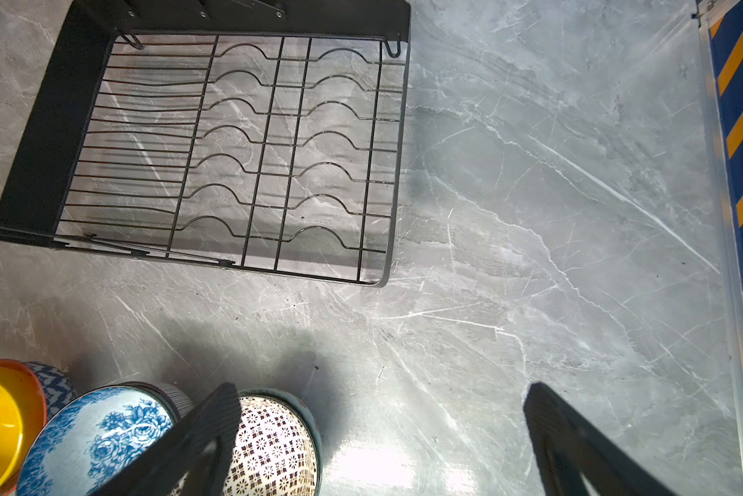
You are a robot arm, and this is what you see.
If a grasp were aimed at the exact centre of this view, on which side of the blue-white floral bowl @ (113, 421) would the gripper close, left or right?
right

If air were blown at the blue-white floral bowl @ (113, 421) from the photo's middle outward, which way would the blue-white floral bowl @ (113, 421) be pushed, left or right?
left

